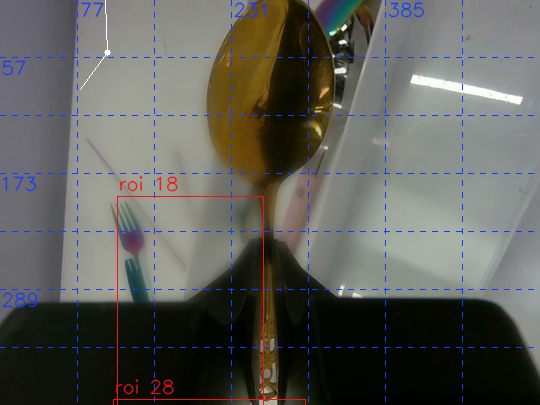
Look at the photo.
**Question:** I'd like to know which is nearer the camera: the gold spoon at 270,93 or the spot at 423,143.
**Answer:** Looks like the gold spoon at 270,93.

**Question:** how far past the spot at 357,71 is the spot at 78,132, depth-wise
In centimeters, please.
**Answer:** The spot at 78,132 is 26.9 centimeters farther back.

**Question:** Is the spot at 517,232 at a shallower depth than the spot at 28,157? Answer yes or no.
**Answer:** yes

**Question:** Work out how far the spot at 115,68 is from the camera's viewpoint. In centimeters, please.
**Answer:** The camera is 36.3 centimeters from the spot at 115,68.

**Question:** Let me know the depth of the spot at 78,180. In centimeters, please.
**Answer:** Close to 44.9 centimeters.

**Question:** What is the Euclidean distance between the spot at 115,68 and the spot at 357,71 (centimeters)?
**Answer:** Roughly 29.9 centimeters.

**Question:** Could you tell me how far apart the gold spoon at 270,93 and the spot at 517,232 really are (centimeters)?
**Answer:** roughly 13.2 centimeters

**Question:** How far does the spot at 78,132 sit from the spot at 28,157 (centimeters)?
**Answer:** 9.4 centimeters or so.

